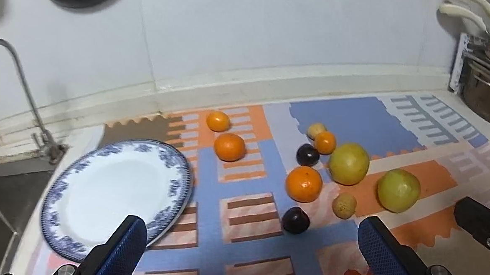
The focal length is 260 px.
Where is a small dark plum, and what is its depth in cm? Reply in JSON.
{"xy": [295, 220], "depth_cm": 23.8}
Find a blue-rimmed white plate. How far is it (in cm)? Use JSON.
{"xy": [145, 178], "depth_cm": 31.4}
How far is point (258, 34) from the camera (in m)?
0.426
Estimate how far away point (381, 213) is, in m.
0.256
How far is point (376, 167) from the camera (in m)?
0.319
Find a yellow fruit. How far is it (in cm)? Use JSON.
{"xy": [349, 161], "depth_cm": 27.6}
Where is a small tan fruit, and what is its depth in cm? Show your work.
Location: (344, 205)
Edge pixels: (335, 215), (354, 196)
Size in the image = √((354 − 335)² + (215 − 196)²) = 27 px
Actual size ≈ 2.7 cm
Distance = focal length × actual size / size in the image = 260 × 2.7 / 27 = 26.0 cm
